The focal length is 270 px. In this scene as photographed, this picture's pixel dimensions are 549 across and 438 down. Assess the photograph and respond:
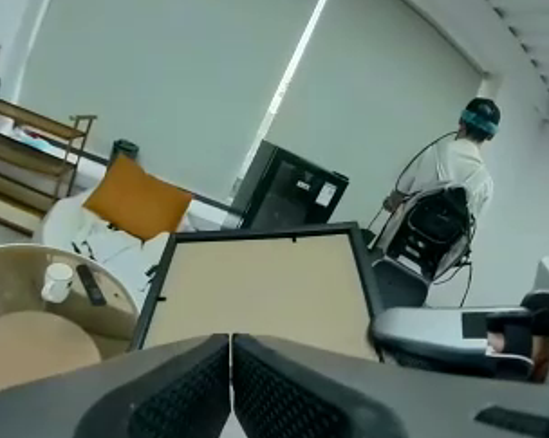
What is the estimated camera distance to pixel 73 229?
1.136 metres

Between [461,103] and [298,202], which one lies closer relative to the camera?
[298,202]

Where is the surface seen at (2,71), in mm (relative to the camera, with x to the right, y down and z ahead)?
(-1650, -922, 1034)

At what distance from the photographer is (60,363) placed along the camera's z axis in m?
0.658

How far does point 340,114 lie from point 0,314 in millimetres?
2263

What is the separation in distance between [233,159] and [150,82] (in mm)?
790

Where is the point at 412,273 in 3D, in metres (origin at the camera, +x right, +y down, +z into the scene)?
(0.635, 0.249, 1.214)

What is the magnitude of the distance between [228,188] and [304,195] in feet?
2.929

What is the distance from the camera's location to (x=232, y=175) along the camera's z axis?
1.963m

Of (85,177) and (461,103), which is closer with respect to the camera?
(85,177)

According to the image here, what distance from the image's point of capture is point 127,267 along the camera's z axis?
49.59 inches

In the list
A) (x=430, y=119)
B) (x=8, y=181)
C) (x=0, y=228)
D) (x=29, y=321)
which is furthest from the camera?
(x=430, y=119)

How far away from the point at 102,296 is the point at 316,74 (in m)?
1.880

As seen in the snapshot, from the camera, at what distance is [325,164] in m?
2.121

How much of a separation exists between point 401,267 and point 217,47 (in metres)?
1.677

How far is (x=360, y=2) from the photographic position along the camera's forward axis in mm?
1668

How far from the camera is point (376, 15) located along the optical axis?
1.736 m

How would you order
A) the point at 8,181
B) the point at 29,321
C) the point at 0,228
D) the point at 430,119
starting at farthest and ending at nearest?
1. the point at 430,119
2. the point at 8,181
3. the point at 0,228
4. the point at 29,321

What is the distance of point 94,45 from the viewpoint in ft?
4.352

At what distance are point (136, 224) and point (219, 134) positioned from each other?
2.796ft

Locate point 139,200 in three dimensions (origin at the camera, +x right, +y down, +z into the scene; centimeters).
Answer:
(-76.2, -9.9, 142.3)

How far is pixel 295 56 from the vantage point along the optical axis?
1.725 meters
